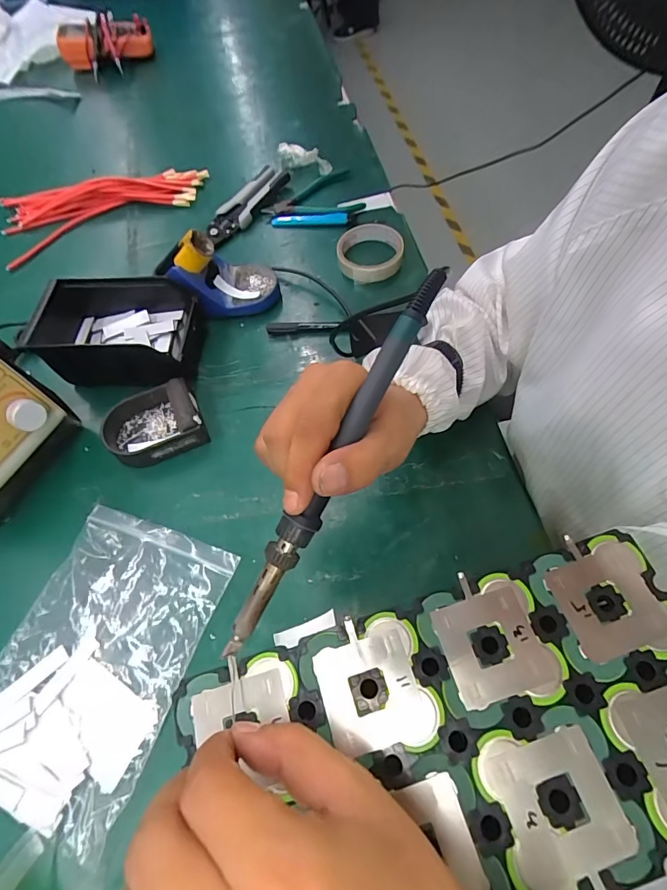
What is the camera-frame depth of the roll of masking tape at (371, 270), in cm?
57.4
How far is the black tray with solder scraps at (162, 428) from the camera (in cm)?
46.0
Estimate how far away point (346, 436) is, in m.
0.22
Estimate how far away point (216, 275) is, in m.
0.49
